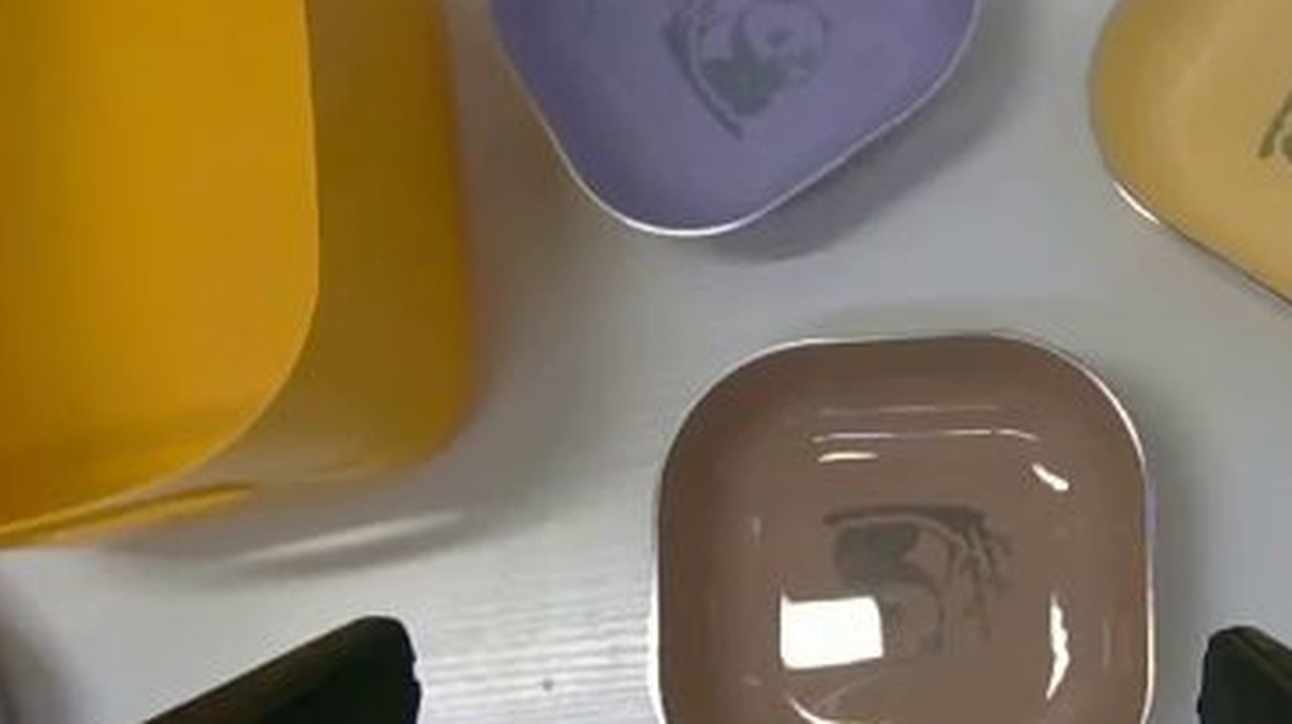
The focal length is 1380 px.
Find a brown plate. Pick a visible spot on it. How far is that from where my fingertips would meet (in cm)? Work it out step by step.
Where the fingertips would meet: pixel (799, 656), depth: about 14.9 cm
Brown plate: pixel (905, 522), depth: about 42.8 cm
Forward = object depth - fingertip depth = 42.8 - 14.9 = 27.9 cm
Right of the fingertips: about 2.2 cm
Down from the fingertips: about -0.6 cm
Distance = sqrt(forward^2 + right^2 + down^2) = sqrt(27.9^2 + 2.2^2 + (-0.6)^2) = 28.0 cm
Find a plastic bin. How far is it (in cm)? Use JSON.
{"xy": [89, 246], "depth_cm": 49.3}
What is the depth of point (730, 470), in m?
0.43
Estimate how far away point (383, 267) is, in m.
0.38
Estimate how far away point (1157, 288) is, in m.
0.42
